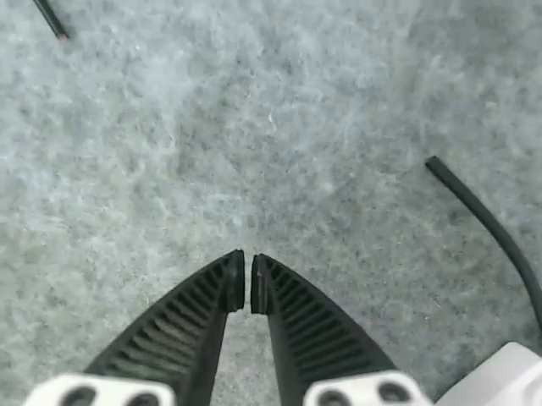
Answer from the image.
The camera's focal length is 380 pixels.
So how far is point 152,129 from point 471,363 in cm?
Straight-line distance, point 152,129 to point 471,363: 15.0cm.
Could you work out the distance between point 290,118 and point 5,353 in cm?
The 3D distance between point 290,118 and point 5,353 comes to 13.6cm.
How far is point 5,353 from where the picture was taken in cm?
Point 5,353 is at a depth of 14.1cm.
What's the depth of point 58,243 in this frame in cm?
Point 58,243 appears at a camera distance of 13.7cm.
What's the spatial distance between point 58,243 and point 49,120 in cm?
Point 58,243 and point 49,120 sit about 4.3cm from each other.
depth of point 152,129
Give it in cm.
Looking through the camera, point 152,129 is about 13.4cm away.
